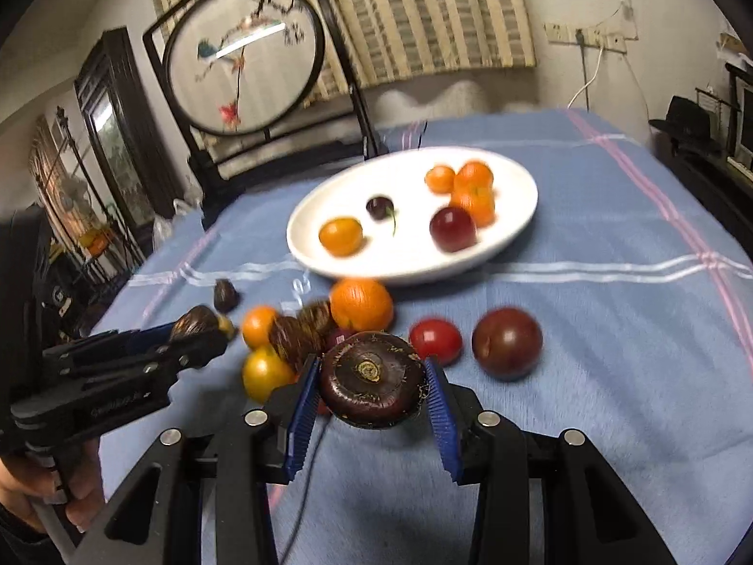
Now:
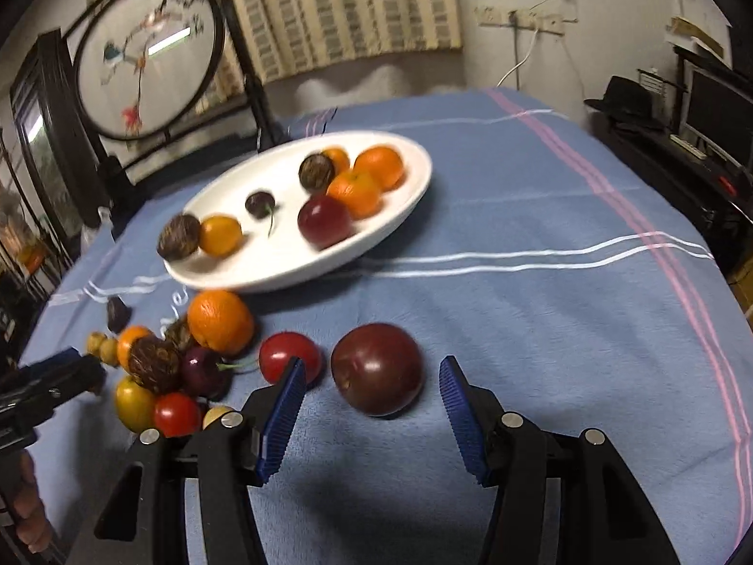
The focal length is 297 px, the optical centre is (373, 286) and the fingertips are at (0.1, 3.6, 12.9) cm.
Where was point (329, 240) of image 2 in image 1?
[458, 244]
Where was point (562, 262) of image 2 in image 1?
[640, 275]
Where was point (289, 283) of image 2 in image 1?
[427, 279]
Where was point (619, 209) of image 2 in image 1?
[683, 233]
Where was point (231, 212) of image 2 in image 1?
[349, 213]
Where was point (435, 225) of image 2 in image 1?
[541, 238]
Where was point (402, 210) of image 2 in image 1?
[522, 222]
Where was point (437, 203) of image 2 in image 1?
[540, 218]
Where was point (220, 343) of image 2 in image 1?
[367, 324]
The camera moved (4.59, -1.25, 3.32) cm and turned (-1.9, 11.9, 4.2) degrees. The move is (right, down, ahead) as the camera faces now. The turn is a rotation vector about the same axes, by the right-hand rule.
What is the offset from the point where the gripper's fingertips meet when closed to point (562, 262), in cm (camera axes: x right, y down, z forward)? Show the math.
Same point in image 1: (640, 275)
Lens distortion: too large to triangulate
Depth ≈ 16.7 cm
Right of the camera ≈ 12.5 cm
Down from the camera ≈ -1.6 cm
Offset = (right, down, depth) - fingertips = (12.5, -1.6, 16.7) - (0.1, 3.6, 12.9) = (12.4, -5.2, 3.8) cm
Is that point where the fingertips would close? no
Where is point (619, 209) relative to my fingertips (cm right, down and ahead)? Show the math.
Same point in image 1: (683, 233)
Lens distortion: too large to triangulate
Depth ≈ 17.6 cm
Right of the camera ≈ 20.3 cm
Down from the camera ≈ -6.3 cm
Offset = (right, down, depth) - fingertips = (20.3, -6.3, 17.6) - (0.1, 3.6, 12.9) = (20.2, -9.9, 4.7) cm
Is that point where the fingertips would close? no
